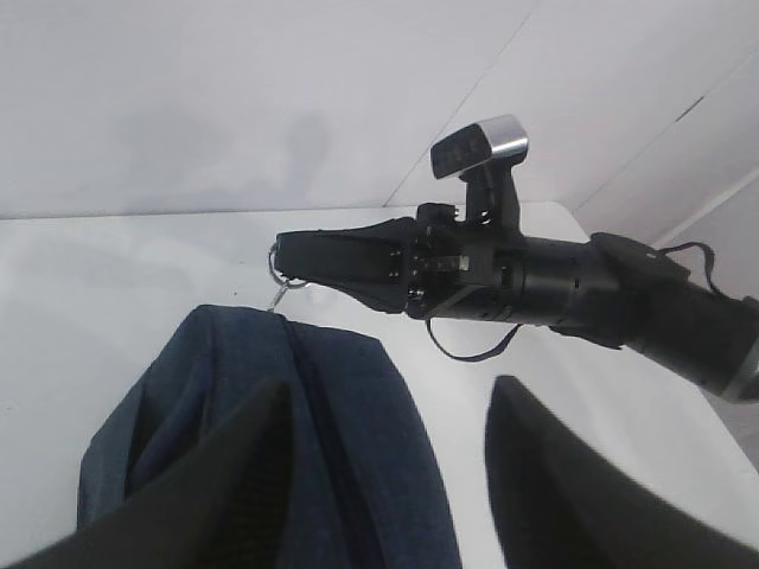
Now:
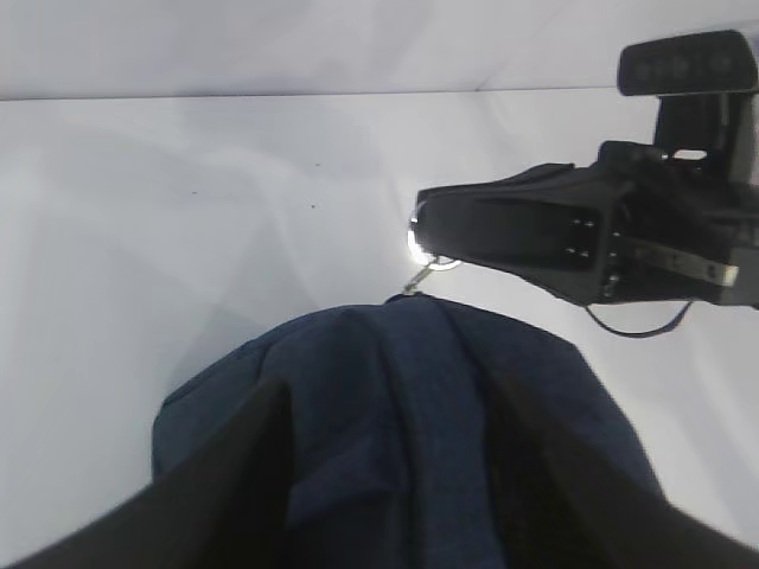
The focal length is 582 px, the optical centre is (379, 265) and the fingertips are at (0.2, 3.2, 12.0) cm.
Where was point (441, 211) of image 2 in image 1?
[293, 246]
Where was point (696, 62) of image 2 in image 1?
[464, 148]
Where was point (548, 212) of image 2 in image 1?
[374, 248]
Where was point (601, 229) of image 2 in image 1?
[405, 254]
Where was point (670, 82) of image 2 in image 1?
[457, 164]
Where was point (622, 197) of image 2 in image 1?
[421, 233]
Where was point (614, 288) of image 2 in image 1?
[422, 299]
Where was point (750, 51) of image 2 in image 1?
[484, 134]
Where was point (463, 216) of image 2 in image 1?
[307, 248]
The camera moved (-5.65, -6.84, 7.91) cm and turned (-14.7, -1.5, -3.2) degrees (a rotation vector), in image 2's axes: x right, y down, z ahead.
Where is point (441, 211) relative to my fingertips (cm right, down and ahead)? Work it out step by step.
Match in image 1: (293, 246)
Lens distortion: small
Corrected for the turn = (293, 246) rotated by (14.7, 1.5, 3.2) degrees = (311, 88)
Shift in x = 311 − 441 = -130 px
Pixels from centre = 311 − 379 = -68 px
Depth = (focal length × move right − pixels from centre × move ahead) ÷ shift = (582 × (-5.65) − (-68) × 7.91) ÷ (-130) = (-3288.3 − (-537.88)) ÷ (-130) = -2750.42 ÷ (-130) = 21.2 cm
Right of the camera = (x − centre x) × depth ÷ focal length = (441 − 379) × 21.2 ÷ 582 = 2.3 cm
Down from the camera = (y − centre y) × depth ÷ focal length = (211 − 265) × 21.2 ÷ 582 = -2.0 cm
From the fingertips = (right, down, depth) − fingertips = (2.3, -2.0, 21.2) − (0.2, 3.2, 12.0) = (2.1, -5.2, 9.2) cm
Between the fingers? no
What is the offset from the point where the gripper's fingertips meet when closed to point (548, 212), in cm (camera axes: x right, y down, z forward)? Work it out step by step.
Match in image 1: (374, 248)
Lens distortion: small
Corrected for the turn = (374, 248) rotated by (14.7, 1.5, 3.2) degrees = (395, 94)
Shift in x = 395 − 548 = -153 px
Pixels from centre = 395 − 379 = 16 px
Depth = (focal length × move right − pixels from centre × move ahead) ÷ shift = (582 × (-5.65) − 16 × 7.91) ÷ (-153) = (-3288.3 − 126.56) ÷ (-153) = -3414.86 ÷ (-153) = 22.3 cm
Right of the camera = (x − centre x) × depth ÷ focal length = (548 − 379) × 22.3 ÷ 582 = 6.5 cm
Down from the camera = (y − centre y) × depth ÷ focal length = (212 − 265) × 22.3 ÷ 582 = -2.0 cm
From the fingertips = (right, down, depth) − fingertips = (6.5, -2.0, 22.3) − (0.2, 3.2, 12.0) = (6.3, -5.2, 10.3) cm
Between the fingers? no
